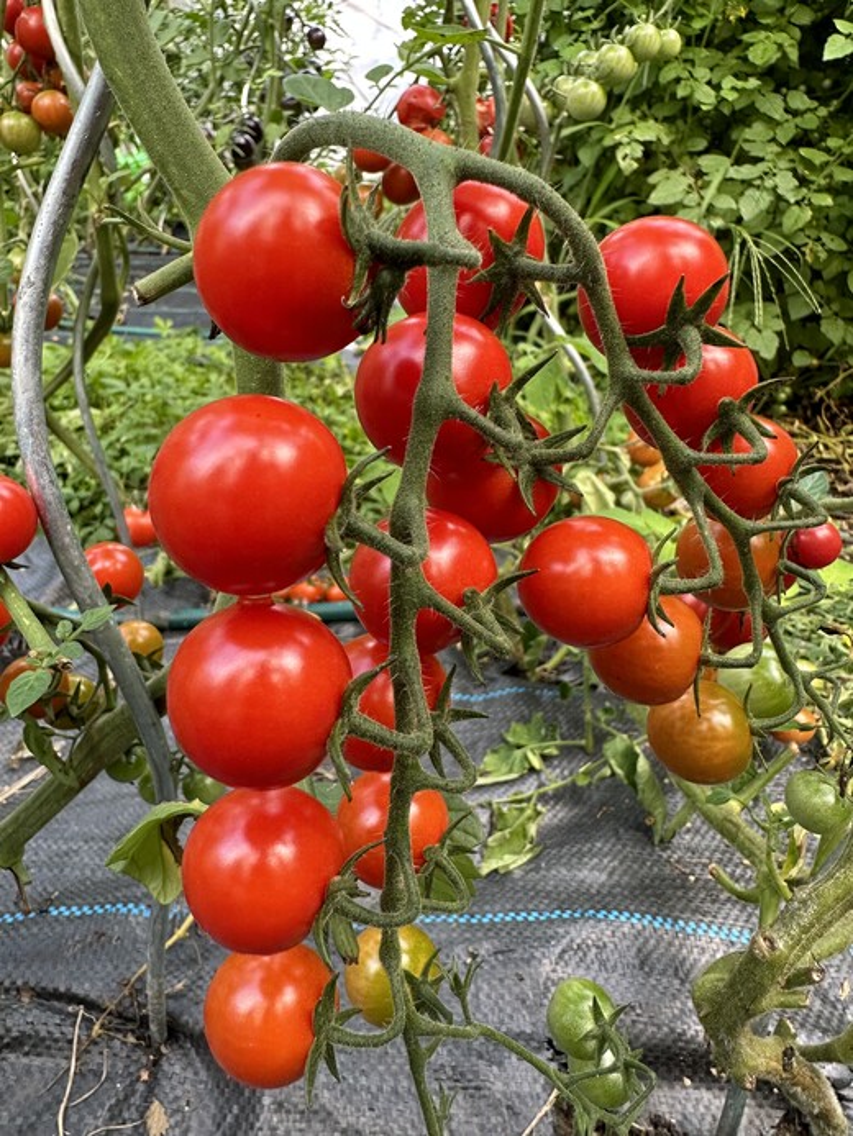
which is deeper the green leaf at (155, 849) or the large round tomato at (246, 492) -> The green leaf sits farther back.
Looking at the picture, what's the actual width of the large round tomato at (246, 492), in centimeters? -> About 3.1 centimeters.
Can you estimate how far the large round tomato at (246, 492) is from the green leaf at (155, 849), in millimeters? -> About 124 millimeters apart.
